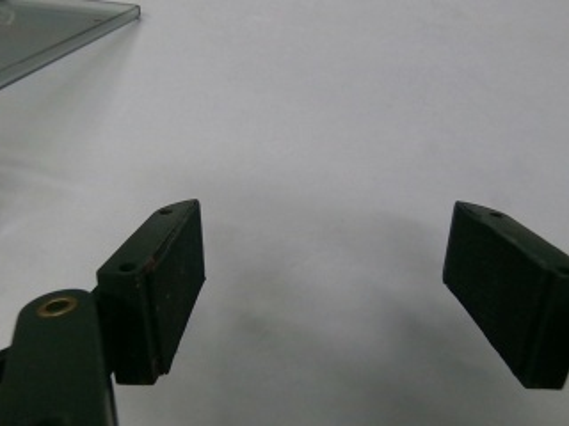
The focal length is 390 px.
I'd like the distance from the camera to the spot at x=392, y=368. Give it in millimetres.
Roughly 106 millimetres.
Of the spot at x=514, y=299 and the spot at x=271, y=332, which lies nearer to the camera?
The spot at x=514, y=299 is closer.
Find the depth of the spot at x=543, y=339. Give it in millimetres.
Looks like 65 millimetres.
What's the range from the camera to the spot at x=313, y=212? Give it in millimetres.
It's about 133 millimetres away.
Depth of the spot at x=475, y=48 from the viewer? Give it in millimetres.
174 millimetres from the camera.
